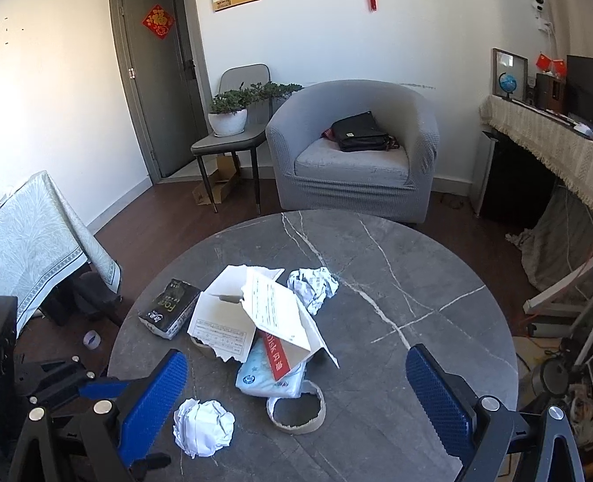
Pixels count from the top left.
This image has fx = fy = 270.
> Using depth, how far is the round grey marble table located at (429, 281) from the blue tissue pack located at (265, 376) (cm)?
The actual distance between the round grey marble table located at (429, 281) and the blue tissue pack located at (265, 376) is close to 22.8 centimetres.
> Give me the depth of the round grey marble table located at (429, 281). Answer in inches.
From the lens, the round grey marble table located at (429, 281) is about 12.2 inches away.
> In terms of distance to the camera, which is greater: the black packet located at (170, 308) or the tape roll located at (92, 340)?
Depth comparison of the black packet located at (170, 308) and the tape roll located at (92, 340): the farther is the tape roll.
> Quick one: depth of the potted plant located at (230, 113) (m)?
The potted plant located at (230, 113) is at a depth of 1.313 metres.
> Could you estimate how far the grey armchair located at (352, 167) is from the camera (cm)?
The grey armchair located at (352, 167) is at a depth of 105.3 centimetres.
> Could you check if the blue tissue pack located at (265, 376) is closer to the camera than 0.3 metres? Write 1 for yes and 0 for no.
1
